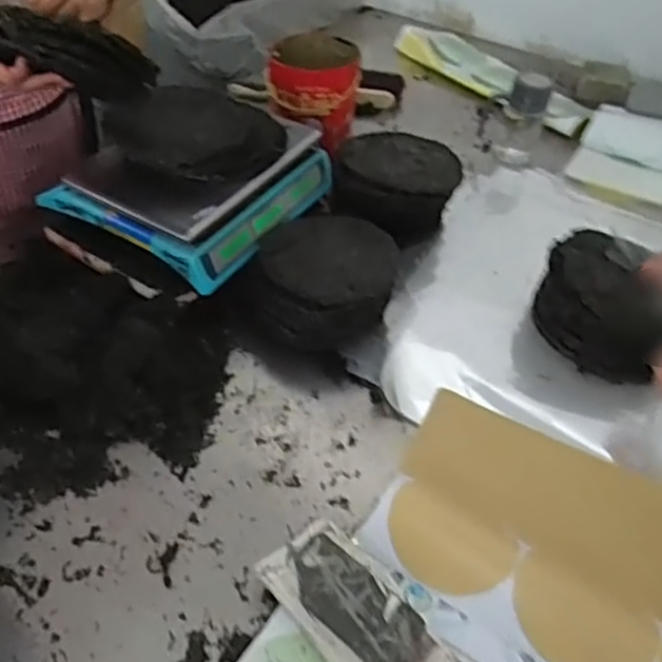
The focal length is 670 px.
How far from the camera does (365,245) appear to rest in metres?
0.96

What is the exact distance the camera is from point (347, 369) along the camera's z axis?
941mm

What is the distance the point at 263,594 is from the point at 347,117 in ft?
2.95

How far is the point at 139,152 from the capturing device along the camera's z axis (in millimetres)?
880

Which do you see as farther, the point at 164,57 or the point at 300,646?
the point at 164,57

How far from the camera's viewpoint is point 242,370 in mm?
918

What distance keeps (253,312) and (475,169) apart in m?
0.66

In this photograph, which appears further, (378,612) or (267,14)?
(267,14)

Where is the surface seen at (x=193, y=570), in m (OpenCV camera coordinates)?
(-0.148, 0.257, 0.720)

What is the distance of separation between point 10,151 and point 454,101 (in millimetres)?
988

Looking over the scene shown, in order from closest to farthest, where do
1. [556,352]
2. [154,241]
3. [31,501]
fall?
[31,501] → [154,241] → [556,352]

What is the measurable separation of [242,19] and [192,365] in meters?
1.09

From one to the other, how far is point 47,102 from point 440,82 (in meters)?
0.97

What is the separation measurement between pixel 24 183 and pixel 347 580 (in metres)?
0.83

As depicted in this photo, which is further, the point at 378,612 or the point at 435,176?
the point at 435,176

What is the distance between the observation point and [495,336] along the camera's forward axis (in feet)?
3.57

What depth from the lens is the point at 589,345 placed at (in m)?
0.93

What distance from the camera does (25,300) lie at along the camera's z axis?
0.88 meters

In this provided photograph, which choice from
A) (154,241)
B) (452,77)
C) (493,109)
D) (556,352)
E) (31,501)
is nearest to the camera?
(31,501)

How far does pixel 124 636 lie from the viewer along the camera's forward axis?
2.188ft

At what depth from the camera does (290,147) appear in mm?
1007

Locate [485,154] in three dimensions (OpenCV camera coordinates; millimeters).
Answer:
(319, -367, 1397)

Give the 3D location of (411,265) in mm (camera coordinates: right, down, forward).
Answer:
(133, -110, 1115)
